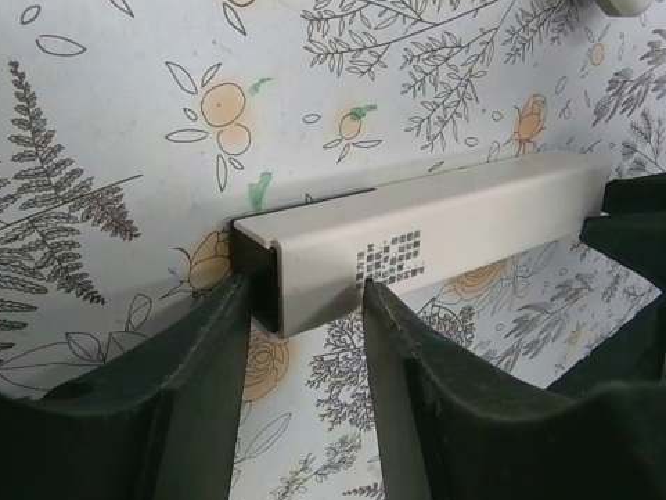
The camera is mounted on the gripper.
**depth of pixel (398,218)
A. 0.156 meters
B. 0.073 meters**
A. 0.156 meters

**Guess how far pixel (132,162) is from the lens.
A. 0.517 meters
B. 0.261 meters
C. 0.131 meters**
C. 0.131 meters

**For the log: distance between pixel (262,493) and pixel (157,353)?
A. 0.064 meters
B. 0.126 meters
C. 0.033 meters
D. 0.017 meters**
B. 0.126 meters

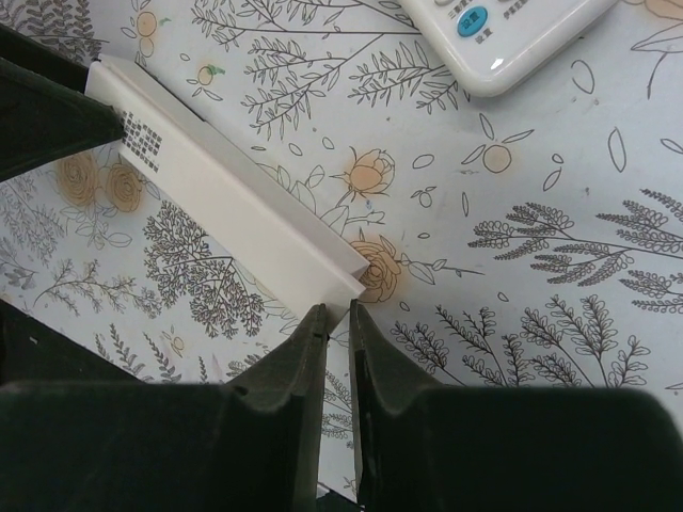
**depth of pixel (385,84)
A. 0.286 meters
B. 0.153 meters
C. 0.082 meters**
B. 0.153 meters

**Guess how far pixel (32,161) is from the lens.
A. 0.088 meters
B. 0.298 meters
C. 0.162 meters
D. 0.547 meters**
C. 0.162 meters

**For the log: distance between pixel (644,319) and pixel (42,300)?
A. 0.552 meters
B. 0.209 meters
C. 0.339 meters
D. 0.128 meters**
C. 0.339 meters

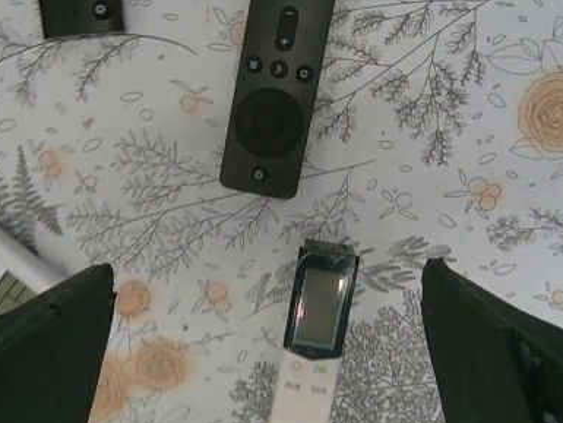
**depth of pixel (303,9)
A. 0.137 meters
B. 0.260 meters**
B. 0.260 meters

**Guess how far pixel (521,73) is from the lens.
A. 0.087 meters
B. 0.487 meters
C. 0.154 meters
D. 0.274 meters**
D. 0.274 meters

**For the log: distance between pixel (13,230) and pixel (284,166)?
A. 0.146 meters
B. 1.403 meters
C. 0.311 meters
D. 0.660 meters**
A. 0.146 meters

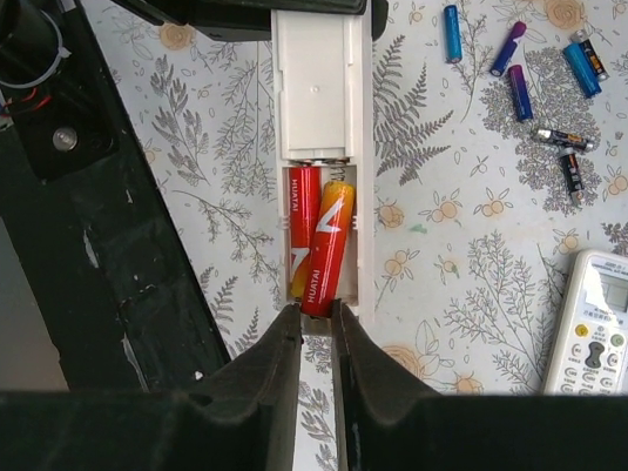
**depth of pixel (389,69)
A. 0.365 meters
B. 0.260 meters
C. 0.132 meters
D. 0.185 meters**
A. 0.365 meters

**Guess how far pixel (532,53) is from the lens.
A. 0.694 meters
B. 0.187 meters
C. 0.361 meters
D. 1.337 meters**
C. 0.361 meters

**For the log: distance between pixel (305,458) and pixel (380,52)?
A. 0.628 meters
B. 0.316 meters**
B. 0.316 meters

